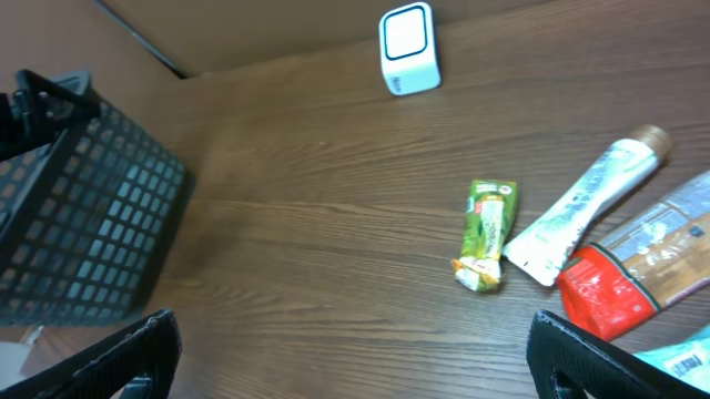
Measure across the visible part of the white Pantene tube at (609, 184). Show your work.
Physical span ≈ 21.0 cm
Endpoints: (524, 269), (663, 131)
Apparent span = sqrt((663 - 524)^2 + (269 - 131)^2) = 196 px
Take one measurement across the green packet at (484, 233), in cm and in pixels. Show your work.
Physical span ≈ 13.6 cm
Endpoints: (472, 288), (497, 180)
Apparent span = sqrt((497 - 472)^2 + (288 - 180)^2) = 111 px
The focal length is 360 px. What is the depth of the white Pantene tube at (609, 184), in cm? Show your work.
Depth = focal length * physical span / apparent span = 360 * 21.0 / 196 = 38.6 cm
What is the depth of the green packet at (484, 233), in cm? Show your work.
Depth = focal length * physical span / apparent span = 360 * 13.6 / 111 = 44.1 cm
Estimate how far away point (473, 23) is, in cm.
63.5
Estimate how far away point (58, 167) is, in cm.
54.2
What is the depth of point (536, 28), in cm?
57.1
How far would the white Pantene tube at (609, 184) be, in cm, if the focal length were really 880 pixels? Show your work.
Depth = focal length * physical span / apparent span = 880 * 21.0 / 196 = 94.3 cm
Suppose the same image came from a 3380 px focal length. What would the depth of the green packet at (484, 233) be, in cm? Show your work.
Depth = focal length * physical span / apparent span = 3380 * 13.6 / 111 = 414.1 cm
